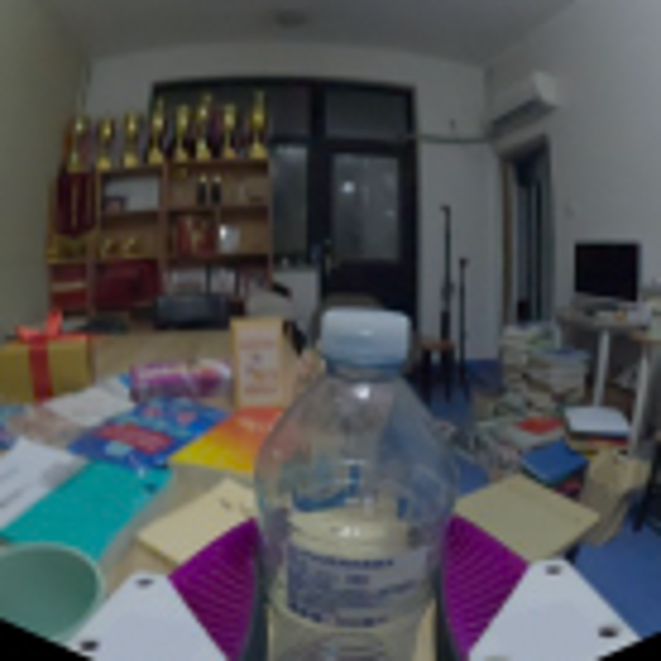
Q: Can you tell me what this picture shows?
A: A gripper with purple fingers is around a clear plastic bottle in a messy room with books, papers, and a shelf topped with gold trophies.
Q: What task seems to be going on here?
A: gripping a plastic bottle
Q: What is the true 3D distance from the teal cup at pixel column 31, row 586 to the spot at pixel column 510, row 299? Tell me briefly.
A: About 402.9 centimeters, straight-line.
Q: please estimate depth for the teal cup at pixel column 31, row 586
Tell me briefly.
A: It's about 15.1 centimeters away.
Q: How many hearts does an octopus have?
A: An octopus has three hearts.
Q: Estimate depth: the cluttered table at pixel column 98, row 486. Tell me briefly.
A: Looks like 38.8 centimeters.
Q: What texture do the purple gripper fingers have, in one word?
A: ridged
